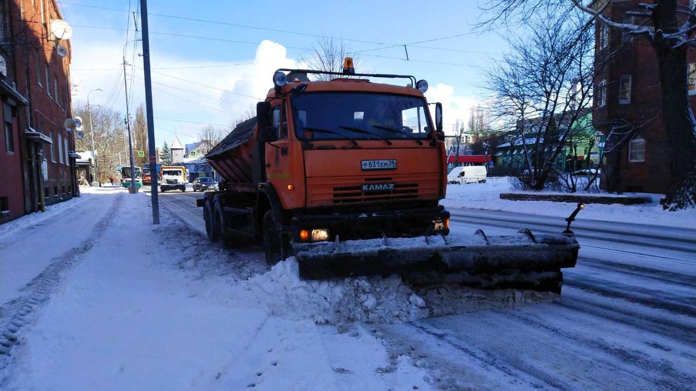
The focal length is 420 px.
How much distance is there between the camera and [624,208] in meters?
14.6

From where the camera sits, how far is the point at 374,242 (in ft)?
14.4

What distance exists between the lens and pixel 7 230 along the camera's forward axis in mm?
11750

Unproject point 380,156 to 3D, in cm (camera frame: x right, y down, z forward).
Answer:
(41, -49, 536)

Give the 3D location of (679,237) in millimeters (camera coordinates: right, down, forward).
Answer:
(7398, 932, 9422)

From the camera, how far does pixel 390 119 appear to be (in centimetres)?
582

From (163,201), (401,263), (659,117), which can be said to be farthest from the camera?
(163,201)

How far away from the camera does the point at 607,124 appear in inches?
874

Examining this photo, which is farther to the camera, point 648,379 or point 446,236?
point 446,236

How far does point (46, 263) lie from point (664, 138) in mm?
25591

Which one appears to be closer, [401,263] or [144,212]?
[401,263]

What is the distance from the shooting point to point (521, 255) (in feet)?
14.2

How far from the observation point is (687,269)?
615 cm

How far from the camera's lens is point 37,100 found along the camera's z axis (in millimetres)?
21062

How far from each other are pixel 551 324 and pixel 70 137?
38.1 m

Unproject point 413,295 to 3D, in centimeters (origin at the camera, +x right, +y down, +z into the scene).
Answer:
(68, 104, 441)

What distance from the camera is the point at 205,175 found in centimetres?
6394

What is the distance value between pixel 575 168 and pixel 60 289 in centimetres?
2181

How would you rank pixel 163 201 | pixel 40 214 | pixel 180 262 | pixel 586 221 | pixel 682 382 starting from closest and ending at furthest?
pixel 682 382 < pixel 180 262 < pixel 586 221 < pixel 40 214 < pixel 163 201

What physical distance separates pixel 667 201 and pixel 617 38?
1245cm

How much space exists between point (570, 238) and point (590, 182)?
17.2 m

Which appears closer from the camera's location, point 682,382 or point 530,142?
point 682,382

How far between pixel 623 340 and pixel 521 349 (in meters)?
0.95
